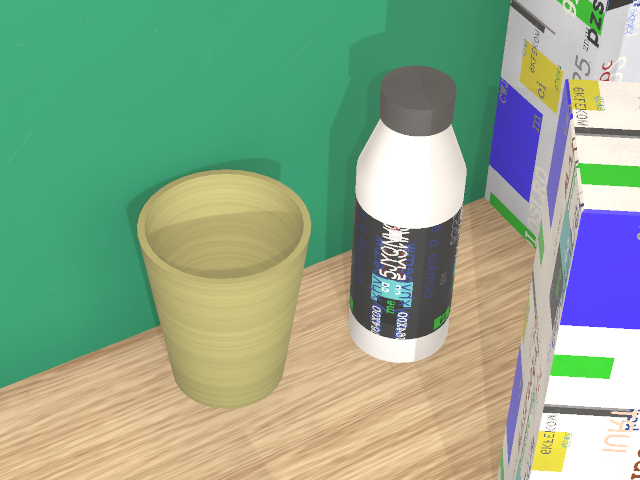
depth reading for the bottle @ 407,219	572 mm
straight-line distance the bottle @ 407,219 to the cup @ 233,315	81 mm
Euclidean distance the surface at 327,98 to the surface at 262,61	44 mm
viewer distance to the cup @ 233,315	558 mm
